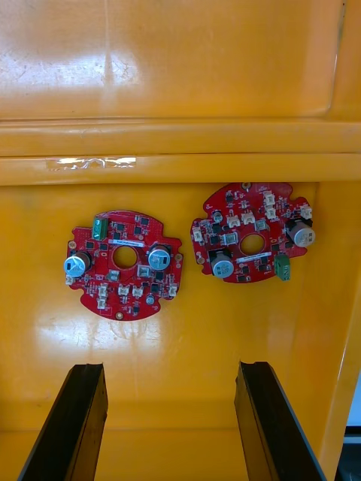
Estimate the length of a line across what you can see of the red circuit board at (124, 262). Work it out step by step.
True size ~ 9.4 cm
Edge pixels: (124, 210), (124, 320)
Size in pixels = 320 - 210 = 110 px
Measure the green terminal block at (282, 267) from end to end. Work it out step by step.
True size ~ 2.0 cm
Edge pixels: (282, 254), (282, 279)
Size in pixels = 279 - 254 = 25 px
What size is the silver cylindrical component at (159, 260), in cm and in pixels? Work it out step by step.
True size ~ 1.9 cm
Edge pixels: (159, 245), (159, 270)
Size in pixels = 270 - 245 = 25 px
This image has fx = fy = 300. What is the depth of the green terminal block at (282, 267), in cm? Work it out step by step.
Distance from the camera = focal length * true size / size in pixels = 300 * 2.0 / 25 = 24.0 cm
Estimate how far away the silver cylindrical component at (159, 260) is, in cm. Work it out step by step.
Distance from the camera = focal length * true size / size in pixels = 300 * 1.9 / 25 = 22.8 cm
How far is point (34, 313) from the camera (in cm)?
26.1
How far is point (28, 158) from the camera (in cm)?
15.6
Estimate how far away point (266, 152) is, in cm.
15.4
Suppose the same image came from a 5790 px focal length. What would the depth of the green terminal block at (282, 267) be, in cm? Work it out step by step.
Distance from the camera = focal length * true size / size in pixels = 5790 * 2.0 / 25 = 463.2 cm
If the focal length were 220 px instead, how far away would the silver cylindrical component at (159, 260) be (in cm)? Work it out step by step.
Distance from the camera = focal length * true size / size in pixels = 220 * 1.9 / 25 = 16.7 cm
